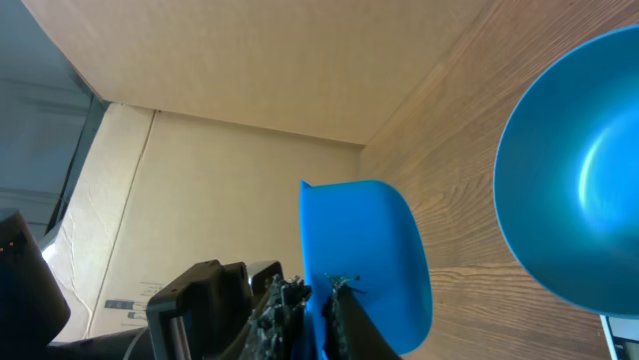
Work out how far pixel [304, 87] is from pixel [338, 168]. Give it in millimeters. Estimated: 343 mm.
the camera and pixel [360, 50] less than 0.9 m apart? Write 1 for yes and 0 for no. 1
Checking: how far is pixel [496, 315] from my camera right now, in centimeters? Maybe 39.3 cm.
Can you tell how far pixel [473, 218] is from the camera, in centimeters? Depth: 45.7 cm.
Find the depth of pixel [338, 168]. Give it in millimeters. Around 995 mm.
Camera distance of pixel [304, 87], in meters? 0.712 m, roughly.
